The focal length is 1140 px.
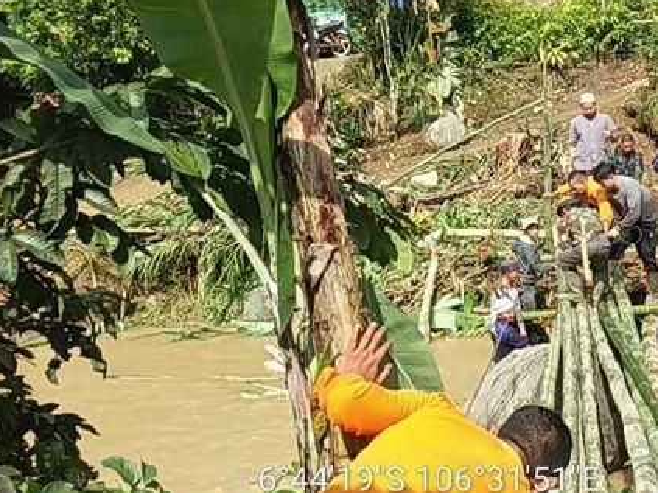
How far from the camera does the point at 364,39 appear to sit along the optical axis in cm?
1894

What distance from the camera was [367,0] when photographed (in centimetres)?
1860

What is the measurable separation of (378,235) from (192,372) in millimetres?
7185

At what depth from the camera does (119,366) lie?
37.1 ft

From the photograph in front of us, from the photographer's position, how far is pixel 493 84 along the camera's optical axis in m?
18.7

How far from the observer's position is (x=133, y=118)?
3.15m

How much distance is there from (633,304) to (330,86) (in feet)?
35.8

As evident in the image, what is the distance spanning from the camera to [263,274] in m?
3.48

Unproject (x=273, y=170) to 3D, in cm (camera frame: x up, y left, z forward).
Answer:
(23, 17, 344)

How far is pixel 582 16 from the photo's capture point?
755 inches

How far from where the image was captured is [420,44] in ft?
61.3

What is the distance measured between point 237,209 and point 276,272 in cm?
43

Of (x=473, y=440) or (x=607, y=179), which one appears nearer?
(x=473, y=440)

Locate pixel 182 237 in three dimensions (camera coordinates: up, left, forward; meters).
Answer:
(0.11, 1.63, 12.96)

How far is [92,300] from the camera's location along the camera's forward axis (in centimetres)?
362

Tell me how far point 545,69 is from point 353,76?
11.8 feet

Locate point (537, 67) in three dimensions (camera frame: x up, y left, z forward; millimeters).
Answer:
(3026, -3518, 19015)

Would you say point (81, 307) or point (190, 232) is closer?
point (81, 307)

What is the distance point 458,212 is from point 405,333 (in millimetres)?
9412

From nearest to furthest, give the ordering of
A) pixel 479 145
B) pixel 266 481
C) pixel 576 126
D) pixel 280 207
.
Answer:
pixel 280 207 → pixel 266 481 → pixel 576 126 → pixel 479 145

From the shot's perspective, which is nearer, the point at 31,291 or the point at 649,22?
the point at 31,291

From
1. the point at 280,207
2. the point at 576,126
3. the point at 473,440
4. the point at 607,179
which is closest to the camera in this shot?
the point at 473,440

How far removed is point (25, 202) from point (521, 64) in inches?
663
